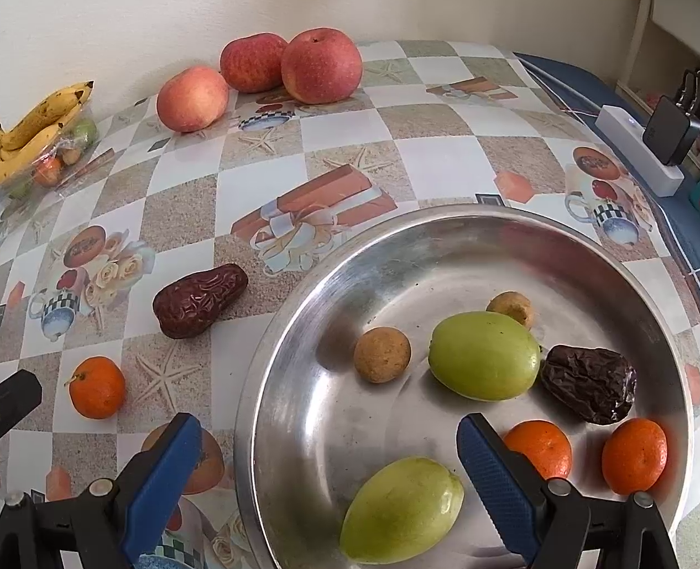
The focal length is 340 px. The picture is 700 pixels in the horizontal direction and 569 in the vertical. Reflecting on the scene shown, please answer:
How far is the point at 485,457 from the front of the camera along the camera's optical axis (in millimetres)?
85

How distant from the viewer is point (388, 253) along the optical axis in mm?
168

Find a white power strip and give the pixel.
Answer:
(638, 147)

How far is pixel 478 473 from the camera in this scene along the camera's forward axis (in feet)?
0.29

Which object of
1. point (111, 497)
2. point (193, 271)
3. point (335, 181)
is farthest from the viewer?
point (335, 181)

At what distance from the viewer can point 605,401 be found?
0.12 metres

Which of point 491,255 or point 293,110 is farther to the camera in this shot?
point 293,110

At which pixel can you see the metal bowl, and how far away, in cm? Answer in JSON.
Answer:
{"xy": [384, 254], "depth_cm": 16.7}

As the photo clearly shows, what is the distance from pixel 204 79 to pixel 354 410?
1.004 ft

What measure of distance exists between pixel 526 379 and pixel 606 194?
0.647 ft

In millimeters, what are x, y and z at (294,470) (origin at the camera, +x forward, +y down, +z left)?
(129, 80, 23)

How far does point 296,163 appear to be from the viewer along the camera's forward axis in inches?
9.25

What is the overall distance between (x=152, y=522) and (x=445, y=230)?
0.571 ft

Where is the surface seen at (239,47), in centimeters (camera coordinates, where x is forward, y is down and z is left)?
(27.7, -25.2, 10.8)

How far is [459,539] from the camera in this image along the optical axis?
0.385 feet

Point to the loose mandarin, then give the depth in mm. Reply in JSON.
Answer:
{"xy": [97, 387], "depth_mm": 139}

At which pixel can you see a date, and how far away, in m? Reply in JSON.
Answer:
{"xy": [590, 382], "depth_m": 0.128}

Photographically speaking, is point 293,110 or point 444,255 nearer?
point 444,255

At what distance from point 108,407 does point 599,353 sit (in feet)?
0.85

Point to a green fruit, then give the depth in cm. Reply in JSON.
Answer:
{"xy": [401, 510], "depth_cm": 10.0}

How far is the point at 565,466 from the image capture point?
105mm

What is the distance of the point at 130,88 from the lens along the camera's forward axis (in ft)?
1.15
